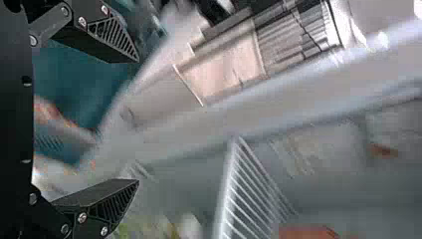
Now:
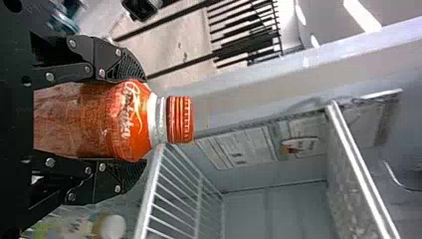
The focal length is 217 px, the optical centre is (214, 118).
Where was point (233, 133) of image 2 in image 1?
[310, 132]
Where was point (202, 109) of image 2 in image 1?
[278, 103]
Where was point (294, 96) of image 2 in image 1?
[385, 78]
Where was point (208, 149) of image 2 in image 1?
[282, 152]
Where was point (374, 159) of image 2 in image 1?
out of view
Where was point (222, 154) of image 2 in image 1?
[297, 158]
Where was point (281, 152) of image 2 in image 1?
[368, 154]
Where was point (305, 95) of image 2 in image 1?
[400, 76]
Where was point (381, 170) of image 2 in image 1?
out of view
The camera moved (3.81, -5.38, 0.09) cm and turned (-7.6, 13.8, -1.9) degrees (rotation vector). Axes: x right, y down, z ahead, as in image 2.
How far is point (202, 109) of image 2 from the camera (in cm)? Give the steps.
Match in image 1: (278, 103)
Lens distortion: small
Corrected for the turn = (278, 103) rotated by (7.6, -13.8, 1.9) degrees = (225, 76)
Parallax in y = 76 - 109 = -33 px
Pixels from centre = 76 - 118 = -42 px
Depth = (focal length * move down - pixels from centre * move ahead) / parallax = (217 * (-5.38) - (-42) * 0.09) / (-33) = (-1167.46 - (-3.78)) / (-33) = -1163.68 / (-33) = 35.3 cm
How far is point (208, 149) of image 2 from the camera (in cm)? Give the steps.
Match in image 1: (282, 152)
Lens distortion: small
Corrected for the turn = (282, 152) rotated by (7.6, -13.8, 1.9) degrees = (227, 123)
Parallax in y = 123 - 149 = -26 px
Pixels from centre = 123 - 118 = 5 px
Depth = (focal length * move down - pixels from centre * move ahead) / parallax = (217 * (-5.38) - 5 * 0.09) / (-26) = (-1167.46 - 0.45) / (-26) = -1167.91 / (-26) = 44.9 cm
